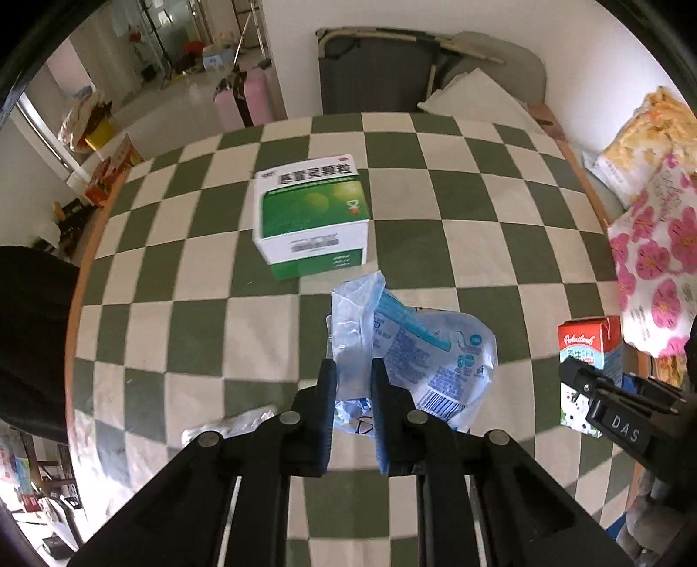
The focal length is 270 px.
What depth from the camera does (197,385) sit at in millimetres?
217

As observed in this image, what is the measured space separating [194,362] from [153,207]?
9.73 inches

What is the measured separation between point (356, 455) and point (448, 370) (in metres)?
0.122

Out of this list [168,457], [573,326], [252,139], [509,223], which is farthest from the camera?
[252,139]

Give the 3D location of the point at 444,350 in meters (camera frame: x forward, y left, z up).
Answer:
(0.135, -0.051, -0.028)

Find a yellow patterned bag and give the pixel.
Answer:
(645, 140)

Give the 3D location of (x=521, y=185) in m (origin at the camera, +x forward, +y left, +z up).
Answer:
(0.287, -0.235, 0.153)

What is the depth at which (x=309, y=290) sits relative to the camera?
245mm

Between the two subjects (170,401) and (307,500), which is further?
(170,401)

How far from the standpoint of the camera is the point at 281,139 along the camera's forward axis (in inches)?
12.69

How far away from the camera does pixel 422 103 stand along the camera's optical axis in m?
0.711

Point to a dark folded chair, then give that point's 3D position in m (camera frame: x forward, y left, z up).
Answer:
(379, 74), at (0.664, -0.101, 0.749)

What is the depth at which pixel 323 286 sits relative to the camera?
24.6cm

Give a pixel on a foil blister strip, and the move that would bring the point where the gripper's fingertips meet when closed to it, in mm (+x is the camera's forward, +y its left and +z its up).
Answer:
(235, 425), offset (73, 102, -81)

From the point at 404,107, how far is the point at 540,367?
922mm

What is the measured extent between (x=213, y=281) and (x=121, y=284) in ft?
0.528

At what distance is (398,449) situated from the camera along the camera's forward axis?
0.217 ft

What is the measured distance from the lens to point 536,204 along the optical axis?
0.277 meters

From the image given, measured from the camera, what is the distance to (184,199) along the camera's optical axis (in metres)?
0.295
